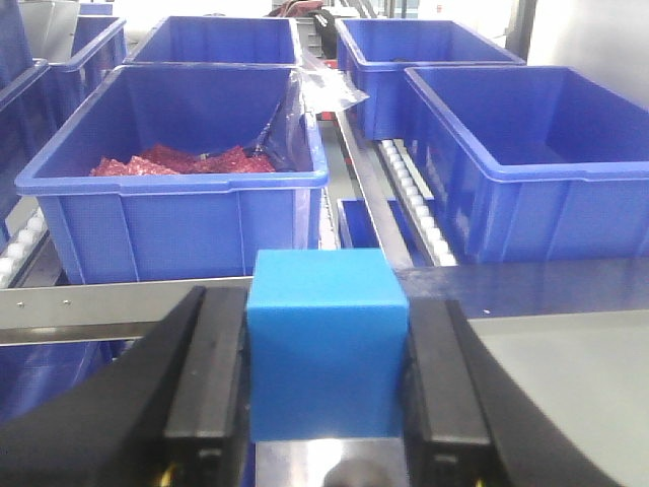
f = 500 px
Q: For this photo, is pixel 609,216 or pixel 369,185 closer to the camera?
A: pixel 609,216
Q: Quick one: depth of pixel 488,425, in meters?
A: roughly 0.076 meters
Q: what's the real distance pixel 295,100 to pixel 156,456
I need it in meters.
A: roughly 0.795 meters
Q: What's nearer the camera in this picture, pixel 54,84 or pixel 156,456?
A: pixel 156,456
Q: Please tell me the depth of pixel 295,100 as seen from the camera. I need it in meters.
A: roughly 0.835 meters
